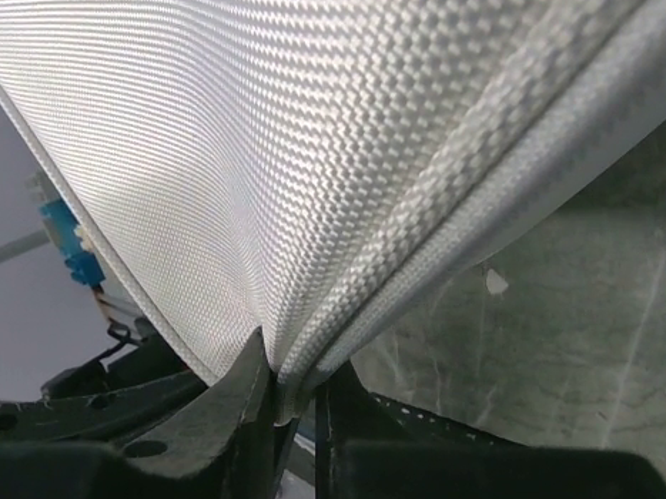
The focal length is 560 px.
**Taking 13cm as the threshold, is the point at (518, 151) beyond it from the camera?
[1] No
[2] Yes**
[1] No

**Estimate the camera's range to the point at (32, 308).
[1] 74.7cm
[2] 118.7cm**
[1] 74.7cm

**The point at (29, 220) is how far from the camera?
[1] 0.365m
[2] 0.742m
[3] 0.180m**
[2] 0.742m

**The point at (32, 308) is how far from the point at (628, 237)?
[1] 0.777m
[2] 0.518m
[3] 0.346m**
[1] 0.777m

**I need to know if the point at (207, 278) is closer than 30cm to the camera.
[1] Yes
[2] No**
[1] Yes

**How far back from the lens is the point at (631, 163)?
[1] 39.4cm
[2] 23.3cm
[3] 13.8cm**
[3] 13.8cm

